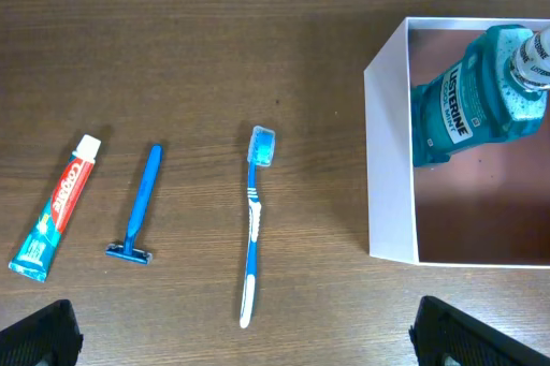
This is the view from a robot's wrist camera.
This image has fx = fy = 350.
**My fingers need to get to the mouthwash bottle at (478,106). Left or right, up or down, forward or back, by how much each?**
15.6 cm to the right / 2.2 cm up / 16.6 cm forward.

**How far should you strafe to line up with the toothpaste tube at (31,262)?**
20.0 cm to the left.

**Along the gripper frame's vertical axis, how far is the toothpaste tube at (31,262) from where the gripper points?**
12.5 cm down.

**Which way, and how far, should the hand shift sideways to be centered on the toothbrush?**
1.2 cm to the right.

